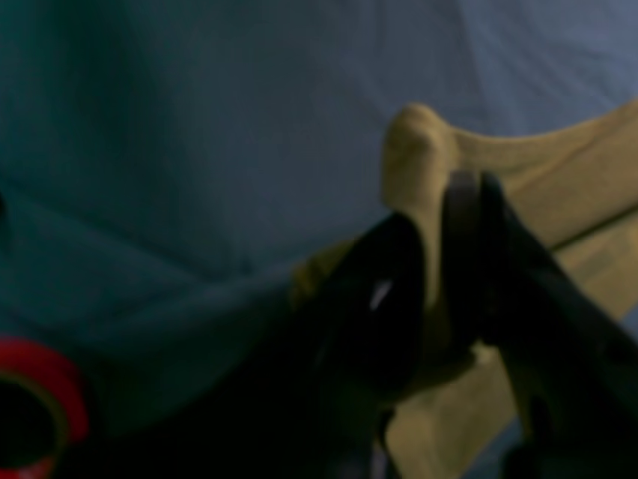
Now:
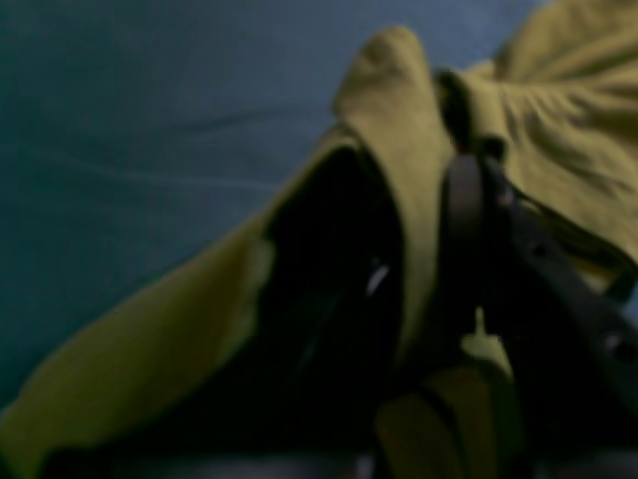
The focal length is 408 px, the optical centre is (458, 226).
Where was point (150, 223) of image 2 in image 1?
[575, 85]
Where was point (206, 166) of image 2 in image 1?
[599, 60]
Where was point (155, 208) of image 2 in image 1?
[578, 76]
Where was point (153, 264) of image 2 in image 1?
[575, 111]
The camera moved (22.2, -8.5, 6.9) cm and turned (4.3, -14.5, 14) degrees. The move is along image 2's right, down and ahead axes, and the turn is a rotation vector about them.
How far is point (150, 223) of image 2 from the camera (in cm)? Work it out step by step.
Same point in image 1: (575, 85)
Lens distortion: small
Corrected for the turn = (575, 85) rotated by (-4.3, 14.5, -14) degrees = (653, 67)
Disparity in x = 653 - 150 = 503 px
Pixels from centre = 653 - 458 = 195 px
Depth = (focal length · move right - pixels from centre · move ahead) / disparity = (408 · 22.2 - 195 · 6.9) / 503 = (9057.6 - 1345.5) / 503 = 7712.1 / 503 = 15.3 cm
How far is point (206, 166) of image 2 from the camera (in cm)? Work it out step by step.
Same point in image 1: (599, 60)
Lens distortion: small
Corrected for the turn = (599, 60) rotated by (-4.3, 14.5, -14) degrees = (673, 33)
Disparity in x = 673 - 206 = 467 px
Pixels from centre = 673 - 458 = 215 px
Depth = (focal length · move right - pixels from centre · move ahead) / disparity = (408 · 22.2 - 215 · 6.9) / 467 = (9057.6 - 1483.5) / 467 = 7574.1 / 467 = 16.2 cm
